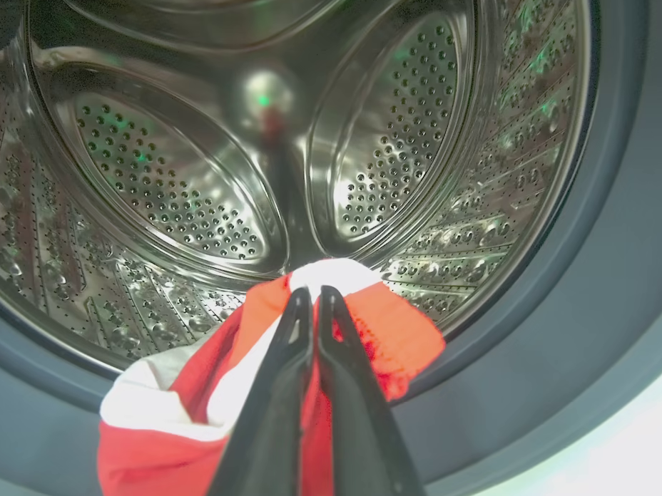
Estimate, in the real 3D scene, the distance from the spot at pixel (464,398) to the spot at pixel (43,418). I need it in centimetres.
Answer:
21.3cm
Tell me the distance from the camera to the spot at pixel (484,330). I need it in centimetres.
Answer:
16.2cm
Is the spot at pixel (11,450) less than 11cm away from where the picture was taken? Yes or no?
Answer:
no
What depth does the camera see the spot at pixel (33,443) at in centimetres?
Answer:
15.3cm
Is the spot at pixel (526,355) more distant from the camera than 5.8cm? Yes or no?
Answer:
yes
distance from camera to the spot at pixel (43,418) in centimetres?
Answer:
16.4cm
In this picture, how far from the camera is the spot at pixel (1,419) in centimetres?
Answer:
15.2cm
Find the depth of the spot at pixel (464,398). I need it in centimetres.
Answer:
16.0cm
